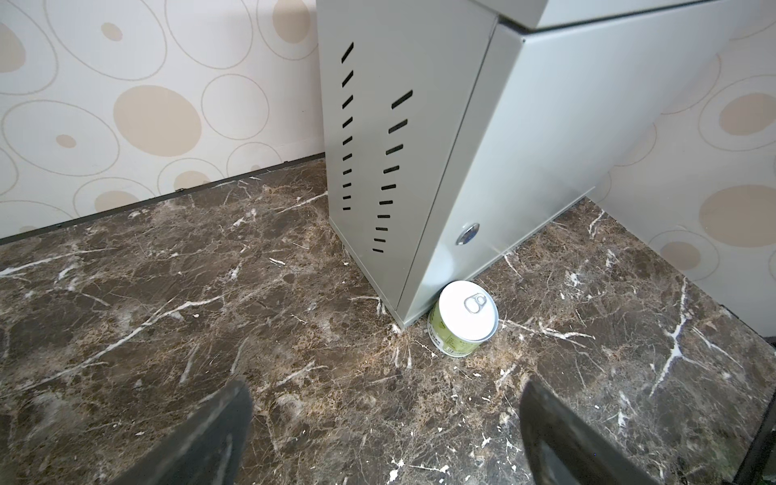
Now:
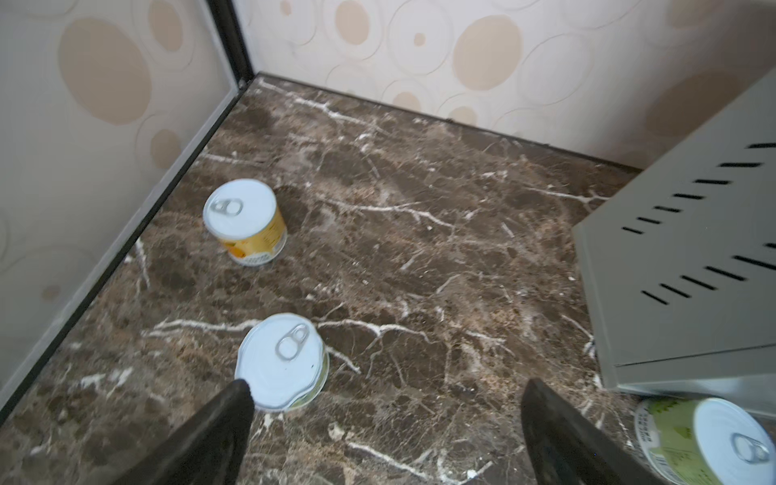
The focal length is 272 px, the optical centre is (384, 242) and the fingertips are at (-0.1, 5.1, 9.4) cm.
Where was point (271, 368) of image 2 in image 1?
out of view
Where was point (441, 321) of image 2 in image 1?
[247, 397]
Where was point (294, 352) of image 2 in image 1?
out of view
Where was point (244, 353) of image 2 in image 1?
out of view
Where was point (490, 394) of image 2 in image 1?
[321, 420]
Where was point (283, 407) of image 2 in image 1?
out of view
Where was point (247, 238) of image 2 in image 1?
out of view
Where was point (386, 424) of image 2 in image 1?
out of view
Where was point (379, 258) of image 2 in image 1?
[147, 393]
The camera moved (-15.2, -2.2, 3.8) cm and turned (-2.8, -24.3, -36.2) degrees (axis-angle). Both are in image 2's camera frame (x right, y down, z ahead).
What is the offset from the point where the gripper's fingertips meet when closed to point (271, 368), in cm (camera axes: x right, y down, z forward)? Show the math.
Same point in image 1: out of view, so can't triangulate
Depth by eye: about 23.5 cm
Right of the camera: about -9.8 cm
Down from the camera: about 10.2 cm
Offset = (right, down, depth) - fingertips = (-9.8, 10.2, 23.5) - (-0.1, 5.1, 9.4) = (-9.7, 5.1, 14.1) cm
Between the fingers? no
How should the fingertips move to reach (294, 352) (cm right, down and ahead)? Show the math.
Same point in image 1: out of view, so can't triangulate
Depth by eye: about 24.3 cm
Right of the camera: about -8.1 cm
Down from the camera: about 9.2 cm
Offset = (right, down, depth) - fingertips = (-8.1, 9.2, 24.3) - (-0.1, 5.1, 9.4) = (-8.0, 4.1, 14.9) cm
Between the fingers? no
